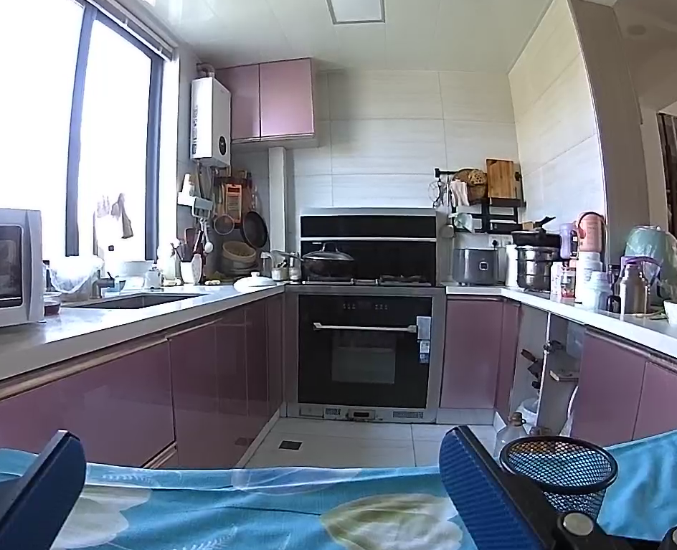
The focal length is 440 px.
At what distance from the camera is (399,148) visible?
2.975 meters

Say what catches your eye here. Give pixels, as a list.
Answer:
- holder (562, 478)

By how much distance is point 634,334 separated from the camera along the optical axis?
950mm

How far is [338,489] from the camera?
0.389m

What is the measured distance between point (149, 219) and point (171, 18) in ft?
3.939

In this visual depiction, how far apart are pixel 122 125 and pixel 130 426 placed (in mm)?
1747

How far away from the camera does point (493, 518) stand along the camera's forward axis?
0.079 metres

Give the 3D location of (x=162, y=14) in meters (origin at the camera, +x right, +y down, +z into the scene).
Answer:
(-0.900, -1.478, 2.007)

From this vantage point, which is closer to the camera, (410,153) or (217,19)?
(217,19)

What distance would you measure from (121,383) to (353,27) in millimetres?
2335

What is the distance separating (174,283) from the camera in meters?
2.298

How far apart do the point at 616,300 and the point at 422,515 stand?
4.133 feet

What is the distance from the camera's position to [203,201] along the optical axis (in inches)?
99.31

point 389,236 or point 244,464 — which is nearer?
point 244,464

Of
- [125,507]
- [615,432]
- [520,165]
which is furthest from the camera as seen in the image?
[520,165]

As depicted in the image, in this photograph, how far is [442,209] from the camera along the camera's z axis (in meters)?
2.920

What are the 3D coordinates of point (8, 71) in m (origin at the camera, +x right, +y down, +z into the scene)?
(-1.146, -0.787, 1.148)

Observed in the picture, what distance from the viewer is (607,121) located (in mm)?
1640
